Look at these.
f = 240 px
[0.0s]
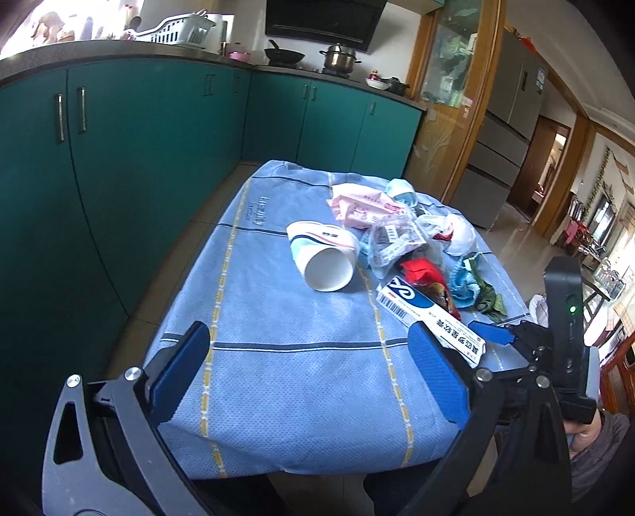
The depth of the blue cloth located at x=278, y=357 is nineteen centimetres.
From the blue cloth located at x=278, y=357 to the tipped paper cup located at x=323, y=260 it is ten centimetres.
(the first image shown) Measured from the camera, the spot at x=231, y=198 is one hundred thirty-one centimetres away.
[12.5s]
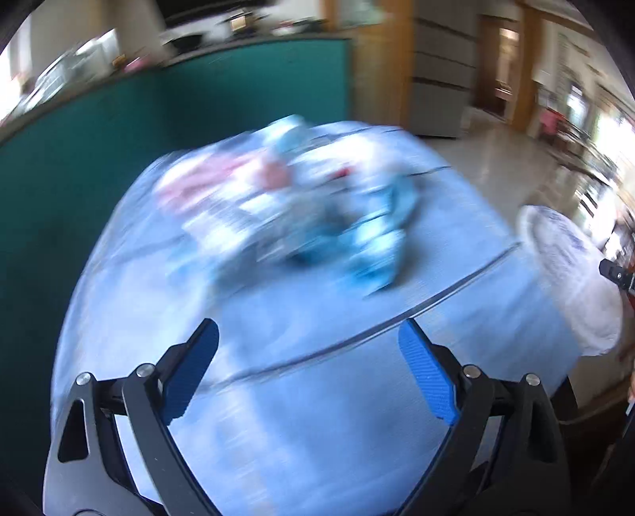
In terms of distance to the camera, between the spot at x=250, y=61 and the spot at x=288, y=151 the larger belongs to the spot at x=250, y=61.
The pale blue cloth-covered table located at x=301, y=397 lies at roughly fourteen centimetres from the camera.
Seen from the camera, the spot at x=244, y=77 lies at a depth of one hundred twenty-four centimetres.
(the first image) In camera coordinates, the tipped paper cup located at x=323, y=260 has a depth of twenty-three centimetres.
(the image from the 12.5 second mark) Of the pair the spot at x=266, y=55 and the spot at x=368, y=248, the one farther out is the spot at x=266, y=55.
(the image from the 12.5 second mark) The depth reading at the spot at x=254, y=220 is nineteen centimetres.
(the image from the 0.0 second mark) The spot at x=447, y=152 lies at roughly one hundred twenty centimetres from the camera.
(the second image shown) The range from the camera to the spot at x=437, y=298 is eighteen centimetres.
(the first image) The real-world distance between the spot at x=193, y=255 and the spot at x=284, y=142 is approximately one hundred fifteen centimetres.
